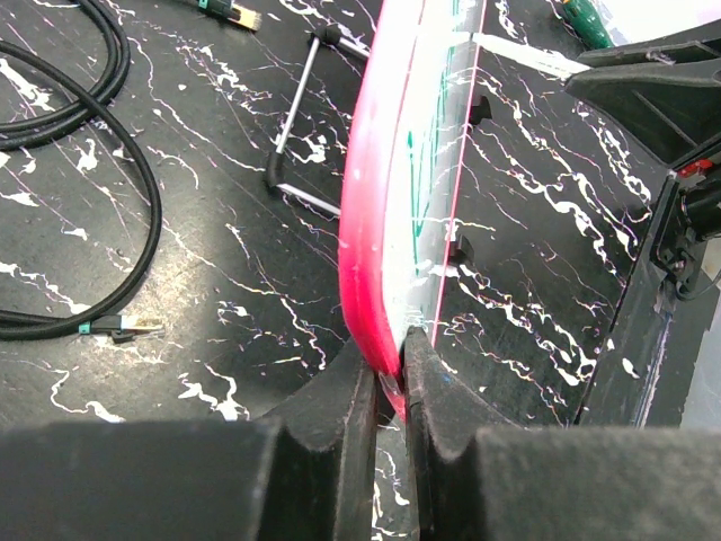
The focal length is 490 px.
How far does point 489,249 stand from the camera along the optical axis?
1.384ft

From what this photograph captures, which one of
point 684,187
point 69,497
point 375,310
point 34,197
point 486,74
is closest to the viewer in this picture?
point 69,497

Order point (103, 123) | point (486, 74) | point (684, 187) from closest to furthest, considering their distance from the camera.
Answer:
point (103, 123) → point (486, 74) → point (684, 187)

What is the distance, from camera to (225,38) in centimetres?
36.9

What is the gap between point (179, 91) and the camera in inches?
13.60

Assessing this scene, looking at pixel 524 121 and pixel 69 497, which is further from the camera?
pixel 524 121

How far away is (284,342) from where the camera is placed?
33.2 centimetres

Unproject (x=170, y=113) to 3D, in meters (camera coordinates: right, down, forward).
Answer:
(-0.127, -0.106, 0.339)

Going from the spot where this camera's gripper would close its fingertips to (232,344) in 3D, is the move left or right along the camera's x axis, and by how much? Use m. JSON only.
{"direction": "left", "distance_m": 0.090}

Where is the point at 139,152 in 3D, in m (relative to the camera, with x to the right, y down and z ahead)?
(-0.137, -0.074, 0.315)

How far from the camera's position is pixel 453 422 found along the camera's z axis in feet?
0.242

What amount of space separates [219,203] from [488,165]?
0.246m

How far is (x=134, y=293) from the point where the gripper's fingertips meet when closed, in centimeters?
21.1

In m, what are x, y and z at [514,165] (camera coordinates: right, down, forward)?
(0.149, -0.101, 0.459)

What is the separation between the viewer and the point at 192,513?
3.0 centimetres

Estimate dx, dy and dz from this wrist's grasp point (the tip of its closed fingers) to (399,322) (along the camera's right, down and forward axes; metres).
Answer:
(0.001, -0.007, -0.031)

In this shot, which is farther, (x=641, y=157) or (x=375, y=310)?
(x=641, y=157)

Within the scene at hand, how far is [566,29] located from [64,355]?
58.4cm

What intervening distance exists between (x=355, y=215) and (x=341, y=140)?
312 mm

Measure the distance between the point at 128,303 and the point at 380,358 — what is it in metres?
0.239

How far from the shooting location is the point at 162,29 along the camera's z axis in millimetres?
351

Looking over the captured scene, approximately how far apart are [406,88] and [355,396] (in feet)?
0.189

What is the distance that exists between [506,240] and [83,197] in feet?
1.066

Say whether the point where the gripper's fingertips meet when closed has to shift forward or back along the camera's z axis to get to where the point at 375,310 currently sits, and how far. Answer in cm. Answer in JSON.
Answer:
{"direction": "back", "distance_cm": 5.0}

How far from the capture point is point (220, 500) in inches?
1.21

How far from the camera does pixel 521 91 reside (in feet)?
1.601

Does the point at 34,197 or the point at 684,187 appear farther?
the point at 684,187
